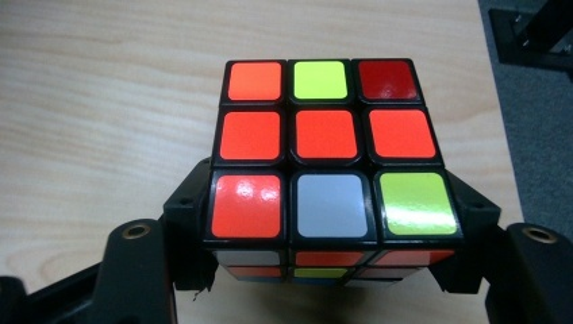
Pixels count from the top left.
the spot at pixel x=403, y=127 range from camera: 6.9 centimeters.
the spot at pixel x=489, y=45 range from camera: 109.2 centimeters.
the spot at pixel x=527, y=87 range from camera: 100.7 centimeters.
